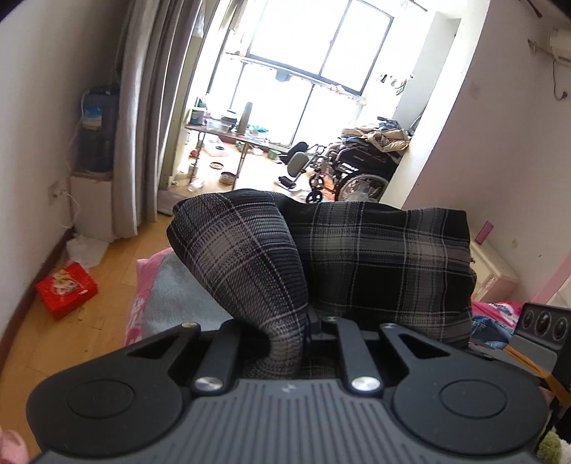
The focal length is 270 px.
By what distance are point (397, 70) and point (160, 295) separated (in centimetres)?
288.9

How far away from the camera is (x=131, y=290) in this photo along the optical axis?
1.006 meters

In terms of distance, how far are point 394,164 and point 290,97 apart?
58.99 inches

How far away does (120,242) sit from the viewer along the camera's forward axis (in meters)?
1.180

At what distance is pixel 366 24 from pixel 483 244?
2653 mm

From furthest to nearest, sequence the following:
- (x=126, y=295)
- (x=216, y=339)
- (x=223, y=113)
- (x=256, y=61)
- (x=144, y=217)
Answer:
(x=256, y=61) > (x=223, y=113) > (x=144, y=217) > (x=126, y=295) > (x=216, y=339)

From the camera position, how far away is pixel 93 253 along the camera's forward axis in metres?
1.035

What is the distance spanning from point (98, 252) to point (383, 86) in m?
2.906

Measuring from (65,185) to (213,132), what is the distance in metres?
0.979

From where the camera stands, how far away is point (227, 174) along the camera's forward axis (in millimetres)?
2118

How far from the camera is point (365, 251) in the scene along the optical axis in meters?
0.150

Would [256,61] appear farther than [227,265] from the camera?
Yes

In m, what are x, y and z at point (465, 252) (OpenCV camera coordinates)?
(0.114, 0.004, 0.146)

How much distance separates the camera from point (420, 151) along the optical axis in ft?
4.994

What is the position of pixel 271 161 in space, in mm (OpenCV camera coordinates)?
(-188, -902, 2779)

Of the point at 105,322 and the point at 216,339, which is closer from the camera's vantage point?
the point at 216,339

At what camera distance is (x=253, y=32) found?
2154 millimetres

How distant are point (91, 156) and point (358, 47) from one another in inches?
114.16

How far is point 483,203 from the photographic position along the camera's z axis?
1552 millimetres

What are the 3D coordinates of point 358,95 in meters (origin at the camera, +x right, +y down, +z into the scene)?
(0.807, -1.749, 2.685)

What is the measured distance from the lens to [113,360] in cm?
6.2

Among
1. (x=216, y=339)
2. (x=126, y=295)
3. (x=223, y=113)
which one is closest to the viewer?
(x=216, y=339)
